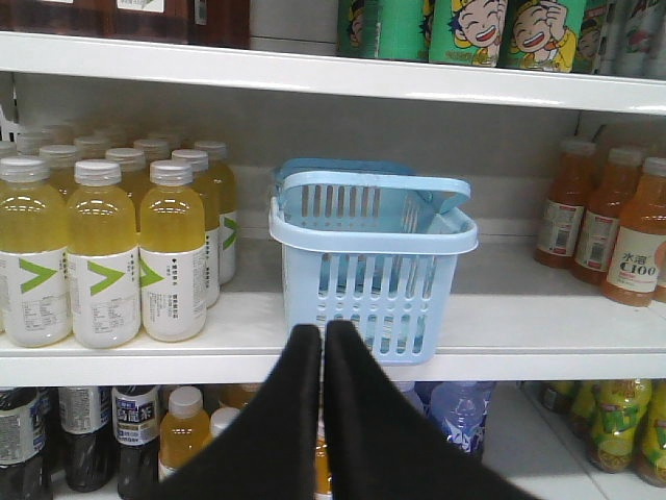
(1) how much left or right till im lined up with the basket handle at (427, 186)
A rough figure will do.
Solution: Estimate: 4 inches right.
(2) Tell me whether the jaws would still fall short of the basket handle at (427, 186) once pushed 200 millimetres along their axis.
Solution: Yep
